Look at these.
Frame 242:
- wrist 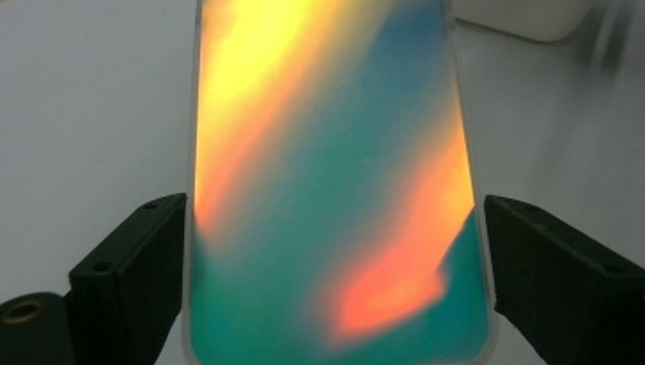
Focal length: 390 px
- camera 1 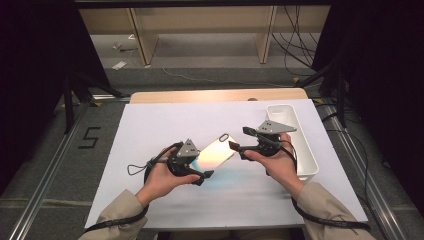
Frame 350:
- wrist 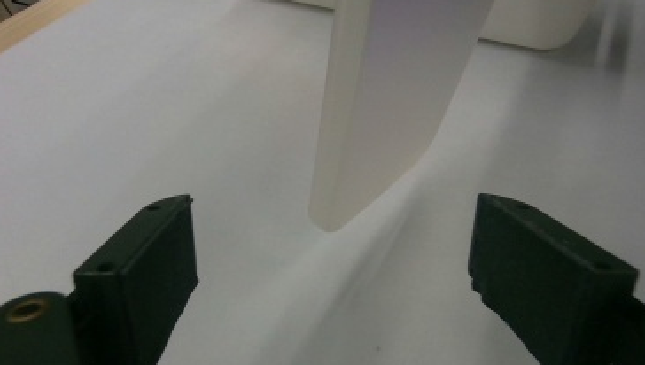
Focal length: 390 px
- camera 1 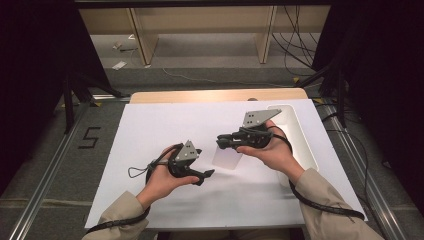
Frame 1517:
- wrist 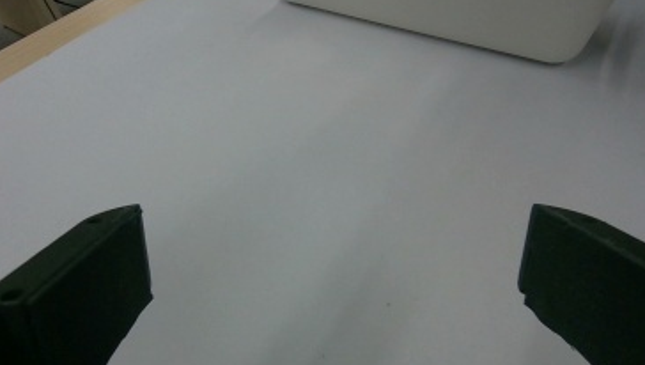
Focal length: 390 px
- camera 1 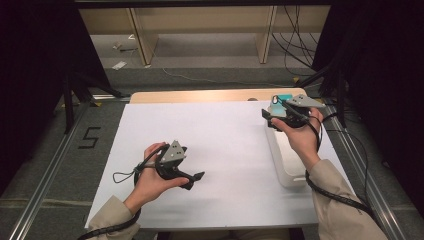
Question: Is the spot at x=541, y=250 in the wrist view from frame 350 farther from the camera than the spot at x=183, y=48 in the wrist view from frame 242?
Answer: No

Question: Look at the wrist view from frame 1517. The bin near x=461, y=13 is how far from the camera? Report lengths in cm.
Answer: 30.4

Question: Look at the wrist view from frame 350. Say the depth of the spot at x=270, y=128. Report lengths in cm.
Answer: 24.3

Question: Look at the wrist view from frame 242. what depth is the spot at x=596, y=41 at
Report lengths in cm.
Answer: 28.8

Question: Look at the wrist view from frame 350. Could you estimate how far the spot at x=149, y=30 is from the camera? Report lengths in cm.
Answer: 31.8

